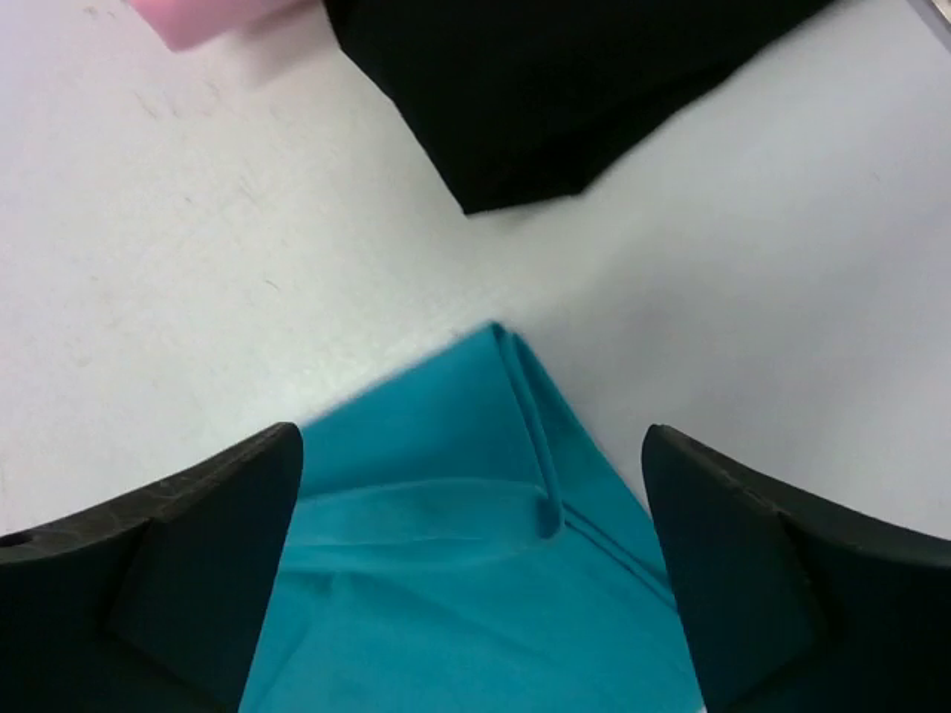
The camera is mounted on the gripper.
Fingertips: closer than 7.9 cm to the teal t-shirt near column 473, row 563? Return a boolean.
False
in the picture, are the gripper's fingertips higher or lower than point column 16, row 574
Higher
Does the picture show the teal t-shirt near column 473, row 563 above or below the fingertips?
Below
